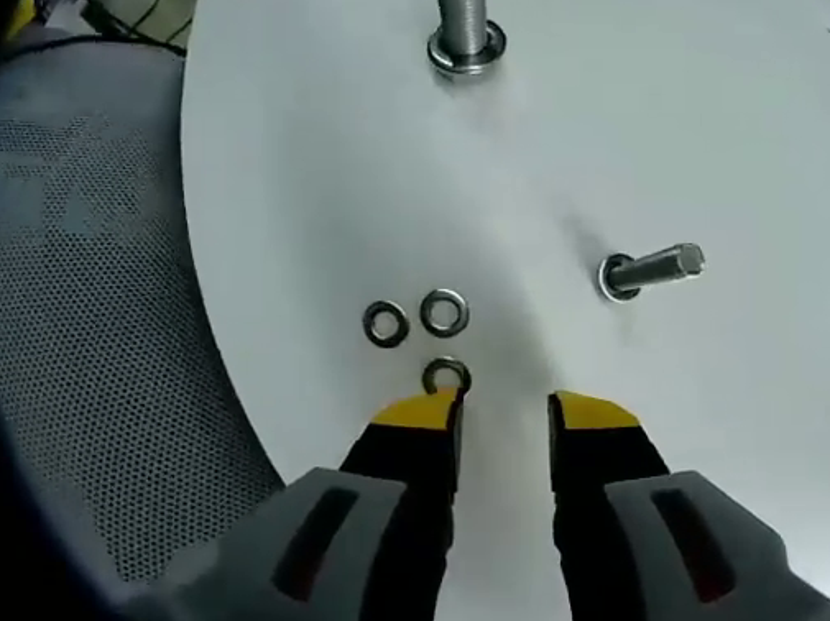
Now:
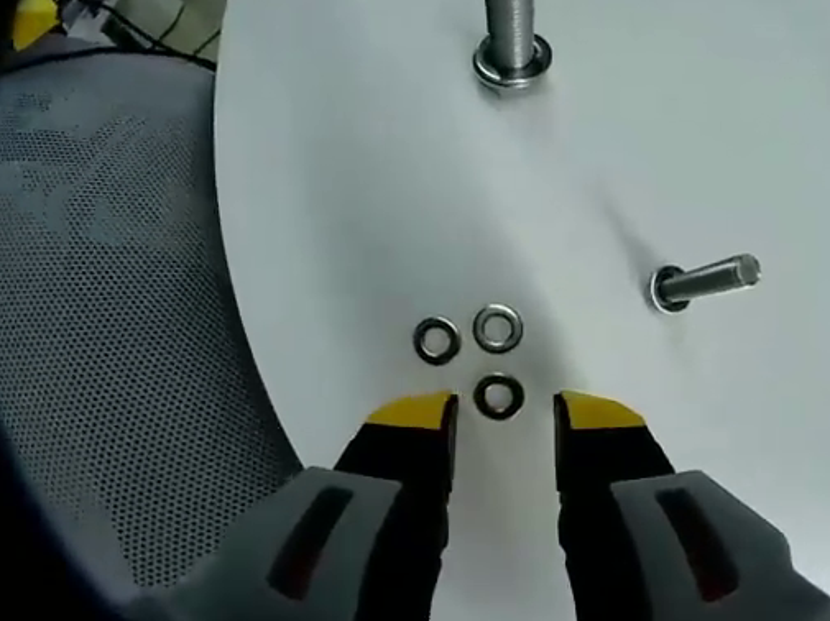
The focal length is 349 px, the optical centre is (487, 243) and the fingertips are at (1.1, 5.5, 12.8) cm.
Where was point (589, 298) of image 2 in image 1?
[537, 284]
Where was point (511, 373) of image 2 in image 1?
[458, 357]
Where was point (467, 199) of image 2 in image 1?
[418, 185]
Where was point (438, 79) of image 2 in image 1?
[394, 66]
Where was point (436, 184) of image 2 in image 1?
[388, 170]
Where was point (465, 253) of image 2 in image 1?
[415, 238]
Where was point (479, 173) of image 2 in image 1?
[430, 159]
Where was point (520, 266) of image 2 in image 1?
[474, 253]
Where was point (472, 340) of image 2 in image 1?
[420, 324]
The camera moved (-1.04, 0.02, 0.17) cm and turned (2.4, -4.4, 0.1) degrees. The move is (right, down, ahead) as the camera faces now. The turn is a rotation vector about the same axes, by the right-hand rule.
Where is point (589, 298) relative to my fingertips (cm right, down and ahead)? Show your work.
Same point in image 1: (537, 284)
Lens distortion: too large to triangulate
Estimated depth: about 13.6 cm
Right of the camera = (x - centre x) * depth / focal length = (589 - 487) * 13.6 / 349 = 4.0 cm
Down from the camera = (y - centre y) * depth / focal length = (298 - 243) * 13.6 / 349 = 2.1 cm
Offset = (right, down, depth) - fingertips = (4.0, 2.1, 13.6) - (1.1, 5.5, 12.8) = (2.9, -3.4, 0.8) cm
Between the fingers? no
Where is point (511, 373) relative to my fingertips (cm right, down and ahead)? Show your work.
Same point in image 1: (458, 357)
Lens distortion: too large to triangulate
Estimated depth: about 13.2 cm
Right of the camera: about 1.0 cm
Down from the camera: about 5.2 cm
Offset = (right, down, depth) - fingertips = (1.0, 5.2, 13.2) - (1.1, 5.5, 12.8) = (-0.1, -0.3, 0.4) cm
Between the fingers? yes
